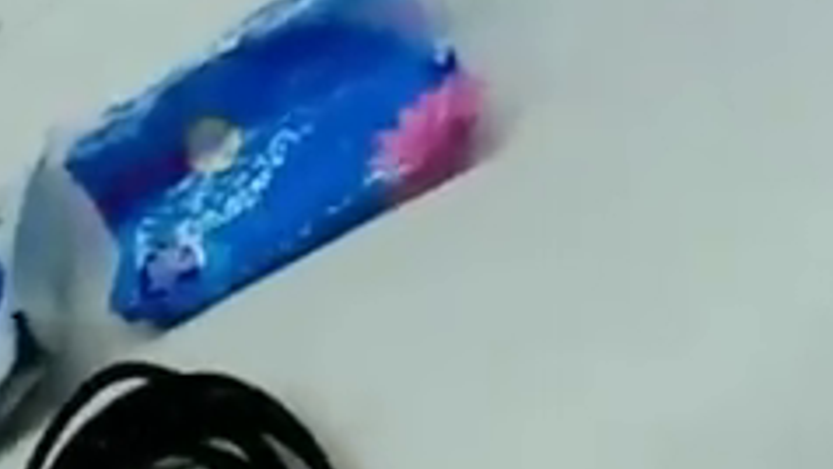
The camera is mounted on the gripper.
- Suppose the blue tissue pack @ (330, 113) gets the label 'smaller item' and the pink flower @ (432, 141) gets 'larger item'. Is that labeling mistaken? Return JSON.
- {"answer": "yes"}
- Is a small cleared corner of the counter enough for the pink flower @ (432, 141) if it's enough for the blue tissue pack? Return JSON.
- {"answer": "yes"}
